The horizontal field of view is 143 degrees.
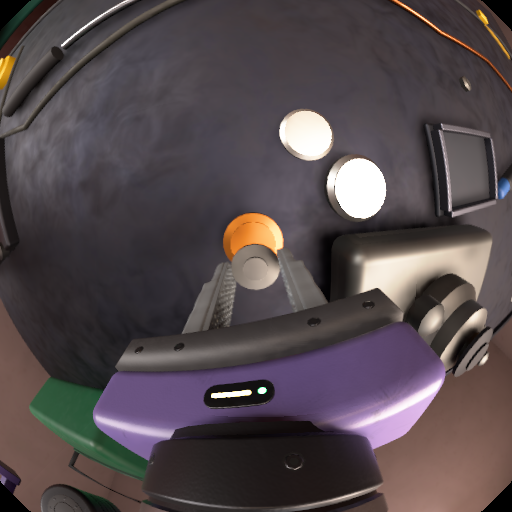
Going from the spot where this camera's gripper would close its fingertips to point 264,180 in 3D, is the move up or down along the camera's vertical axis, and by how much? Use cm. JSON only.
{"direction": "up", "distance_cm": 10.4}

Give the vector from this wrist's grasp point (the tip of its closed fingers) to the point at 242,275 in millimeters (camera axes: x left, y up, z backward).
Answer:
(12, -7, 0)

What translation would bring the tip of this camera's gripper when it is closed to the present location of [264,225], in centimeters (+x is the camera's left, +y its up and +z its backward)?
(-1.1, 4.7, -6.0)

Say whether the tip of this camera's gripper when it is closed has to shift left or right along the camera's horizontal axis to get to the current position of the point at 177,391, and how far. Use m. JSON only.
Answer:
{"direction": "left", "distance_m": 0.023}

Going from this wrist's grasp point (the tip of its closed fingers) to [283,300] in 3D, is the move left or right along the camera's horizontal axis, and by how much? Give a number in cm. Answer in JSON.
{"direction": "right", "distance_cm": 4.1}

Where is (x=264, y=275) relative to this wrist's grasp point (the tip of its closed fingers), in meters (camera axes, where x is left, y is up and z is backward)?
(-0.008, -0.007, 0.004)

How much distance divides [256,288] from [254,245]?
4.2 centimetres

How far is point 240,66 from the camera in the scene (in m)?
0.187

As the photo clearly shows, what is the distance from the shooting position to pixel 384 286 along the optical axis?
20.5cm

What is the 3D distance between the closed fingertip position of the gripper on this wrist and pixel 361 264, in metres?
0.113

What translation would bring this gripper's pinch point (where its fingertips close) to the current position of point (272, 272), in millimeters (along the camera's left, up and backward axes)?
(-15, -4, 2)

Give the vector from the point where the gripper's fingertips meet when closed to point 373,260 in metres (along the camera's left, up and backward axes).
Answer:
(-0.126, 0.006, -0.010)

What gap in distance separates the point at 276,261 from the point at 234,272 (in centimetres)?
3.9

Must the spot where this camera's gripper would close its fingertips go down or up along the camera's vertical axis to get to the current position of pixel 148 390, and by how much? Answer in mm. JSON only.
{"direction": "down", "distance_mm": 32}

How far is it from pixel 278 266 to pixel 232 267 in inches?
1.61

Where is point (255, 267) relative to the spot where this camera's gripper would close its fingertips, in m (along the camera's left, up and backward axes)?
(0.000, 0.000, 0.006)

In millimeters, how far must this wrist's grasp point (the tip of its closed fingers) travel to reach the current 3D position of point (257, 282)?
14

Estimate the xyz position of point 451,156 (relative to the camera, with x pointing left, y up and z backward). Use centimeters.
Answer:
(-33.3, 17.0, -20.6)

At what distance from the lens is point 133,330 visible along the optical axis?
32.1cm

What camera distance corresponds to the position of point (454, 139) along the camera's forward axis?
0.637 ft
